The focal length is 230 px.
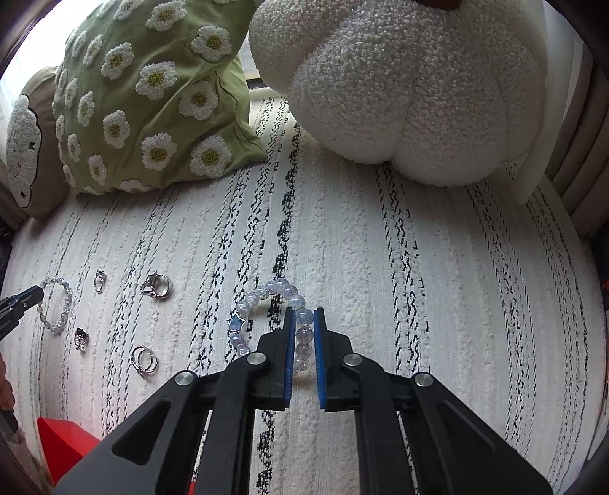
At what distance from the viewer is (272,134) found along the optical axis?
0.271 metres

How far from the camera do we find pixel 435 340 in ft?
0.461

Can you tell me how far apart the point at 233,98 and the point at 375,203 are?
0.207 m

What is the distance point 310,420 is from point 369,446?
106mm

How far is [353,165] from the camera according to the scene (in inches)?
8.97

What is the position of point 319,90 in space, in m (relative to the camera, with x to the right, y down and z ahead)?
(0.013, -0.125, 0.149)

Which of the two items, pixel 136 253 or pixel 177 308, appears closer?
pixel 177 308

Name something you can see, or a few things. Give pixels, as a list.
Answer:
- pale-blue bracelet [267, 301]

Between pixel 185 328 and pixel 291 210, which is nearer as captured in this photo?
pixel 185 328

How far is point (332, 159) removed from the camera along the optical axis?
9.26 inches

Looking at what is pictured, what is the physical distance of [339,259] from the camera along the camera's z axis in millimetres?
179

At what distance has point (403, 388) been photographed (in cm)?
6.5

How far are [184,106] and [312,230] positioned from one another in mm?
181

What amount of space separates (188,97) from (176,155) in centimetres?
6.5

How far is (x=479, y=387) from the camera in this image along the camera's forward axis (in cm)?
11.6

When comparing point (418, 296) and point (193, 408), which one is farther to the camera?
point (418, 296)

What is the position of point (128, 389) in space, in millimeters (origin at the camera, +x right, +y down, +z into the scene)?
(-153, 120, 135)

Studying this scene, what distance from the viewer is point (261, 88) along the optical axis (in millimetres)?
309
